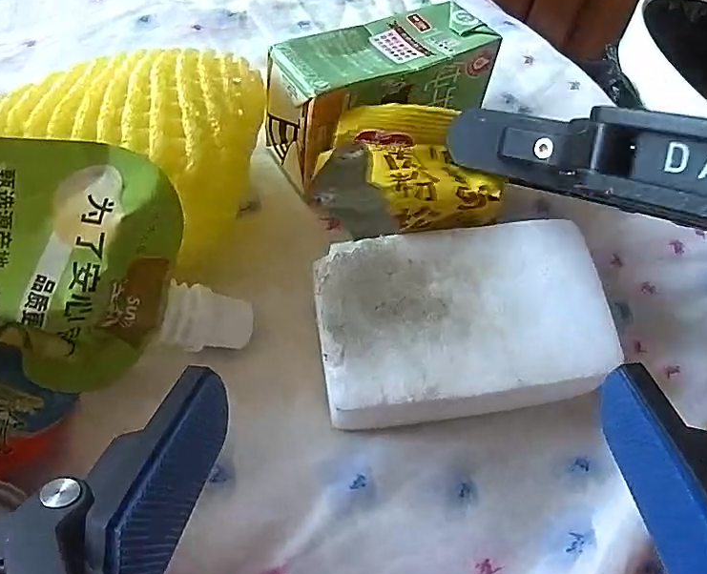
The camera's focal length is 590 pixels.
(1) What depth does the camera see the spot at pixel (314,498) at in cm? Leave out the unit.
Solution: 16.0
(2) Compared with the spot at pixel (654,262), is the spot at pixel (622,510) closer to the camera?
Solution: Yes
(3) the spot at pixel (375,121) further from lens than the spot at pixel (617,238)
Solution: No
